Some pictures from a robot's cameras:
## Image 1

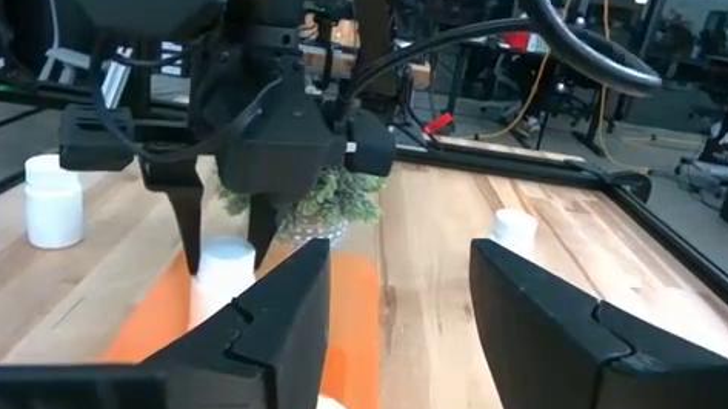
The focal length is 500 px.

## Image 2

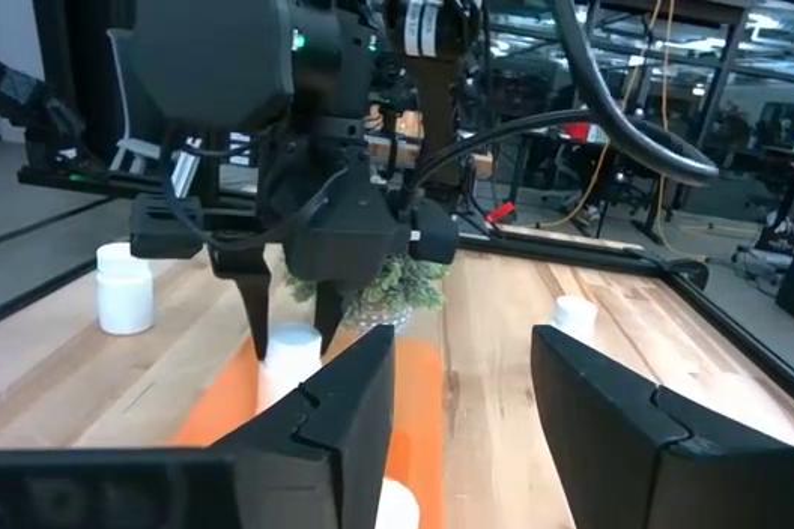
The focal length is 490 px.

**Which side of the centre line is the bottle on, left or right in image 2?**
Left

